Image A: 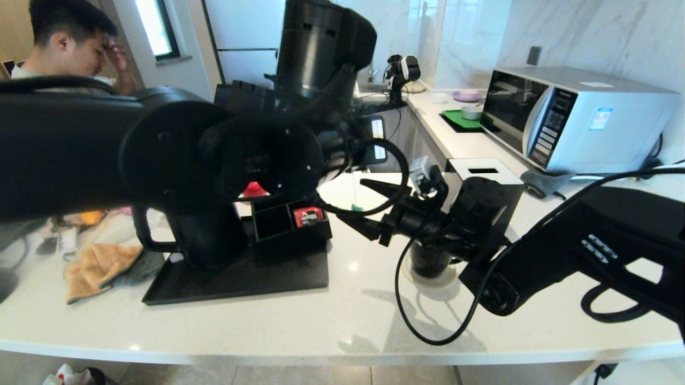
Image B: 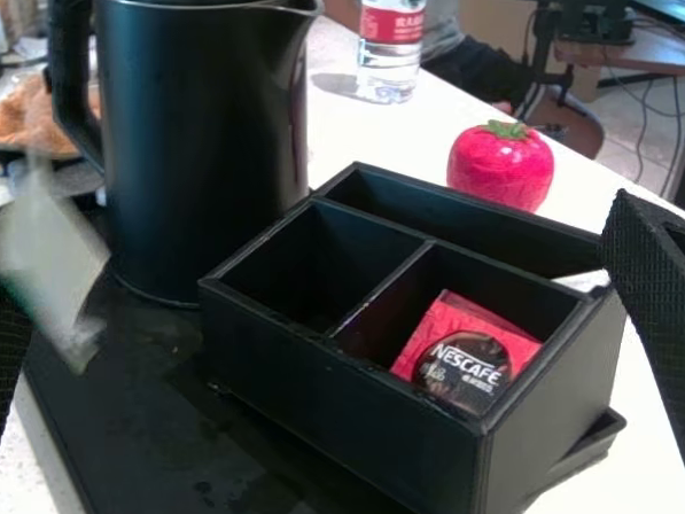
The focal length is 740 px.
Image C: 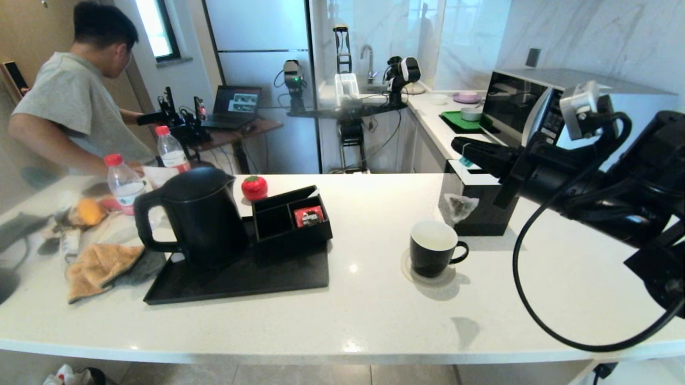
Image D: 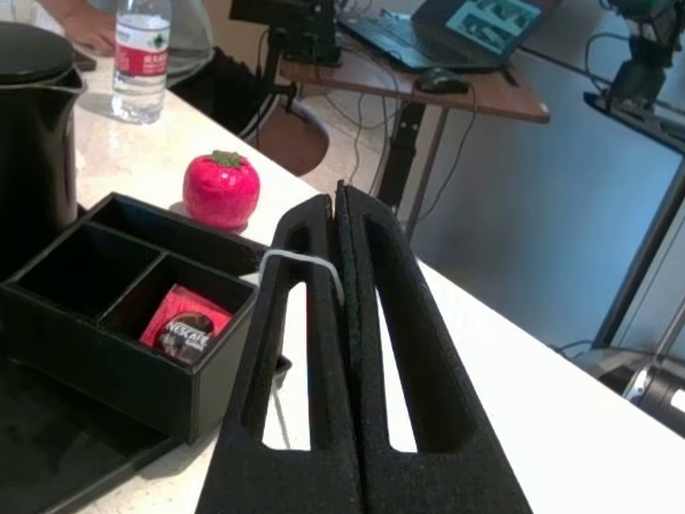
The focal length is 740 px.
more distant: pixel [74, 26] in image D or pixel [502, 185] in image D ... Pixel [502, 185] in image D
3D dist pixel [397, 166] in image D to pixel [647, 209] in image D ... 0.528 m
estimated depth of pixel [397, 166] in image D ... 1.611 m
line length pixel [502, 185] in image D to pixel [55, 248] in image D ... 1.451 m
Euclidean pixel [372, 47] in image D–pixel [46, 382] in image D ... 1.125 m
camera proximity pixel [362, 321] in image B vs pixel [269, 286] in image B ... Pixel [362, 321] in image B
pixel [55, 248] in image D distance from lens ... 0.519 m
